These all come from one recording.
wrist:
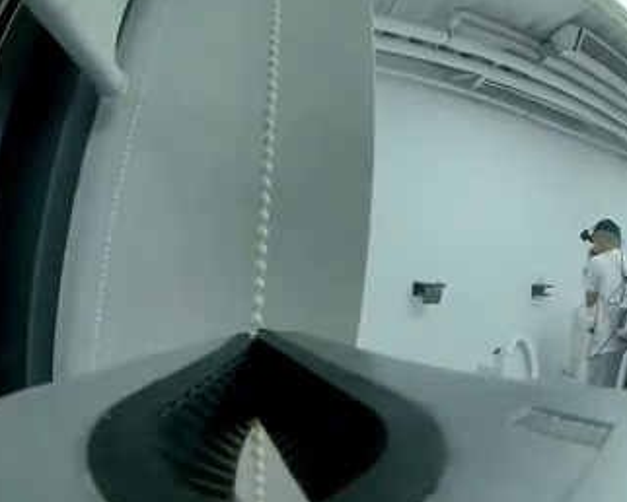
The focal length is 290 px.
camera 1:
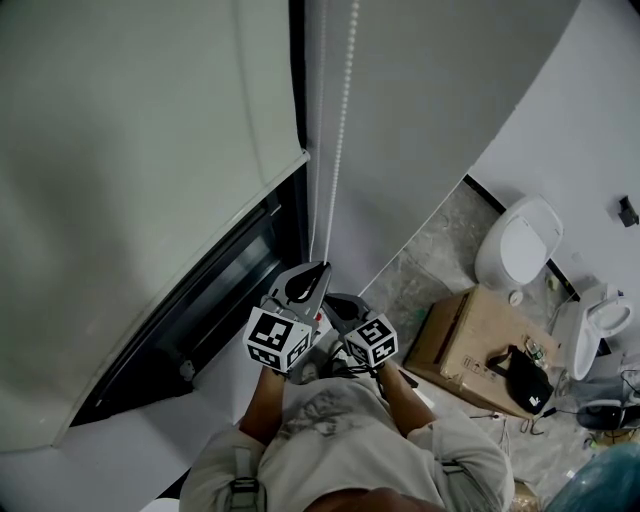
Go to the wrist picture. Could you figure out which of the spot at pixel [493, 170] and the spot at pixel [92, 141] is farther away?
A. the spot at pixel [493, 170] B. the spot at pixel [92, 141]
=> A
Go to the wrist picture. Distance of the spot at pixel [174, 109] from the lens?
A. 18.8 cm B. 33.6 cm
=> A
